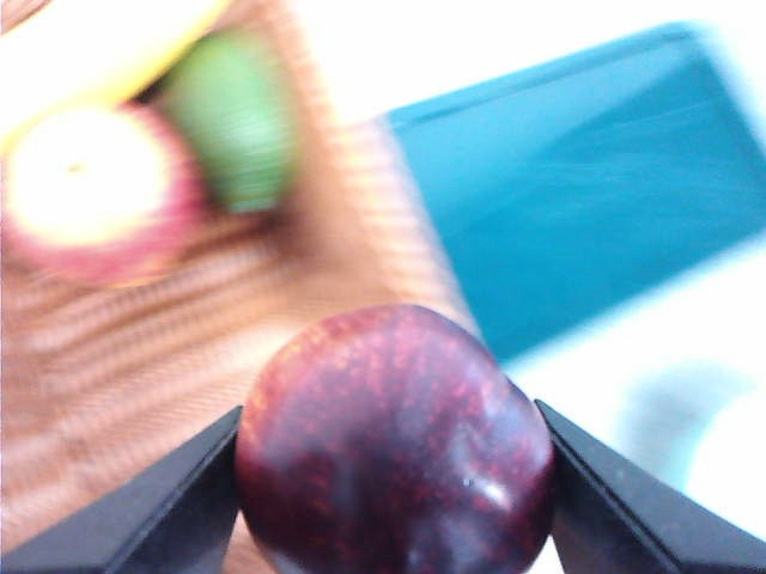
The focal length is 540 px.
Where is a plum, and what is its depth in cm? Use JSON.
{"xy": [393, 443], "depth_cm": 8.8}
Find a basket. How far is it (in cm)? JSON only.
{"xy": [131, 359], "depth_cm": 25.5}
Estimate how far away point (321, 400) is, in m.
0.092
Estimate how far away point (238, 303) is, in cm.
26.9
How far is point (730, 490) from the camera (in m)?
0.309
